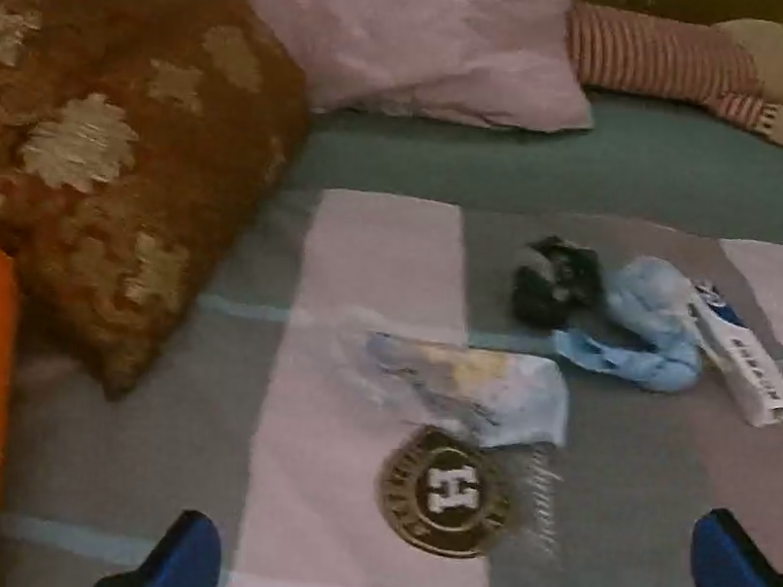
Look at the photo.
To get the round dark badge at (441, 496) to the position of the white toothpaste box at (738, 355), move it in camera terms 21.5 cm right, 7.6 cm up and 8.3 cm forward.
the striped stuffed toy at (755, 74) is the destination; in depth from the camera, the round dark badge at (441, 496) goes farther
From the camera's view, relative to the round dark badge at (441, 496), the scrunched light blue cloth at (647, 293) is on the right.
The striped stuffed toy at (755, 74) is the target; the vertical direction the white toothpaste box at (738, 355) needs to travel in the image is up.
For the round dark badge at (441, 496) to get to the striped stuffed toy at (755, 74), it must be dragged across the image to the right.
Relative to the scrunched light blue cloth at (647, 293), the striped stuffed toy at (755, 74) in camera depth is farther.
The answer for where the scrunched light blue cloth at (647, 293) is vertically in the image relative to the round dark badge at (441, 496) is up.
